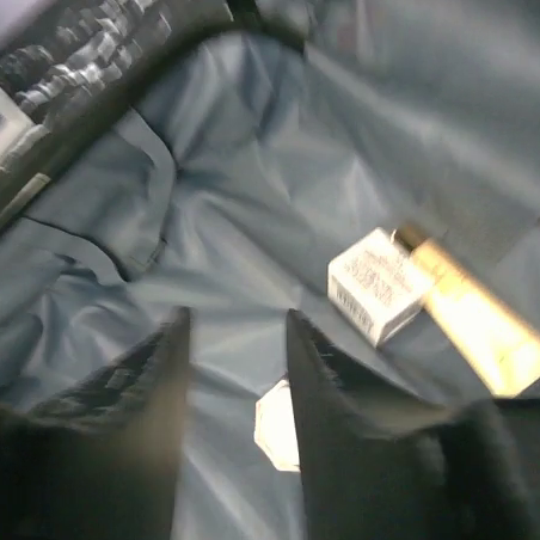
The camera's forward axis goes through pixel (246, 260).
1. Give the cream tube's location relative to the fingertip point as (x, y, z) in centimetres; axes follow the camera with x right, y down, z forward.
[18.5, 4.3, 18.2]
